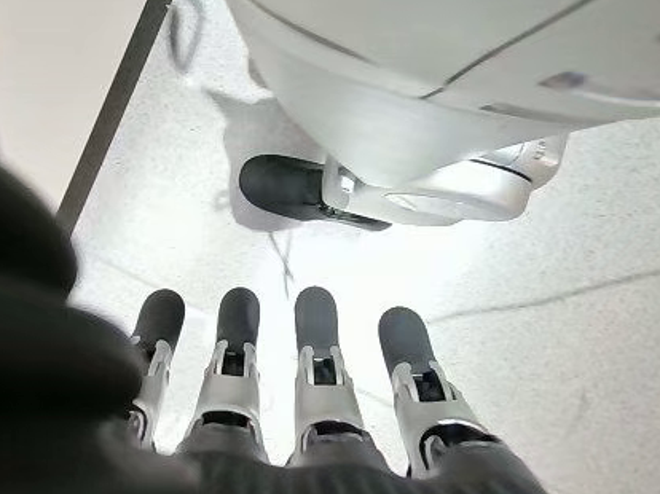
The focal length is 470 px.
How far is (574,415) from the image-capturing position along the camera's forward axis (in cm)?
52.2

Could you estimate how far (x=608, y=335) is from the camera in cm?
52.6

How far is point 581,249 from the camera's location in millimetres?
531

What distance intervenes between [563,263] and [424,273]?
131 millimetres

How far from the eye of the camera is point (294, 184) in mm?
502

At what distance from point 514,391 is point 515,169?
35.8cm

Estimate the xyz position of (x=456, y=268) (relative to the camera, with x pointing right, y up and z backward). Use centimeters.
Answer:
(12.9, -2.4, -53.2)

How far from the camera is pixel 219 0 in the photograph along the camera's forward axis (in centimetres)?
54.5

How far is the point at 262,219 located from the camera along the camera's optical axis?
1.766ft

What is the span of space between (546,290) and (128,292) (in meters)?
0.453

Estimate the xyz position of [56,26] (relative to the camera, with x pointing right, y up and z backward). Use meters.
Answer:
(-0.208, 0.169, -0.350)

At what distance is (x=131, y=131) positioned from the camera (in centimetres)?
53.3

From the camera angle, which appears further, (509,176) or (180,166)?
(180,166)

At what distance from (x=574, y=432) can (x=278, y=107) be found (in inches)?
18.18

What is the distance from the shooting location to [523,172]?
24.0 centimetres

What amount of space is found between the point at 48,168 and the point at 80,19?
124 mm

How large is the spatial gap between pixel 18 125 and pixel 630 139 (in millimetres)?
561

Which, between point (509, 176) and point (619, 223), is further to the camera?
point (619, 223)

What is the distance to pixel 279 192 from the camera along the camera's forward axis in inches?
19.86

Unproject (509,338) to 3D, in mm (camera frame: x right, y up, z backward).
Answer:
(181, -97, -527)
